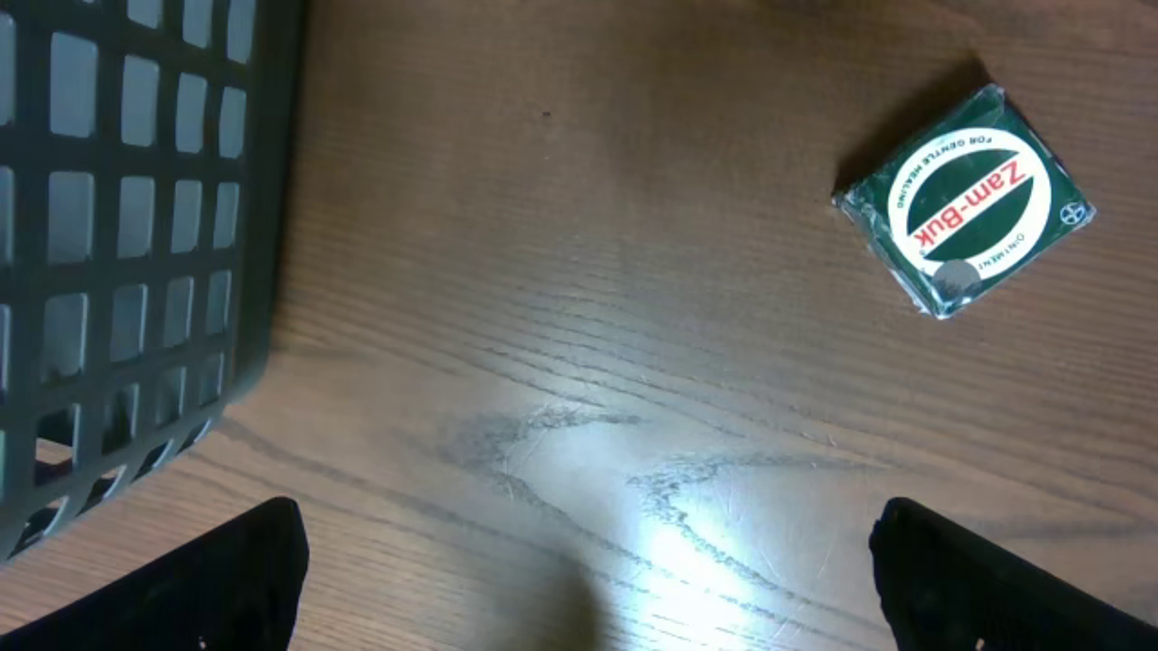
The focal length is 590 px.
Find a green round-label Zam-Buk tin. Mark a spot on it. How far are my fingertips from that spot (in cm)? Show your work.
Where the fingertips would meet: at (577, 535), depth ≈ 9.5 cm
Green round-label Zam-Buk tin: at (970, 201), depth ≈ 21.4 cm
Forward = object depth - fingertip depth = 21.4 - 9.5 = 11.9 cm
Right of the fingertips ≈ 14.3 cm
Down from the fingertips ≈ -8.0 cm
Straight-line distance = √(forward² + right² + down²) = √(11.9² + 14.3² + (-8.0)²) = 20.3 cm
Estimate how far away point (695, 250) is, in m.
0.258
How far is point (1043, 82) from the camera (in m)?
0.225
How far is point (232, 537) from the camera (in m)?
0.078
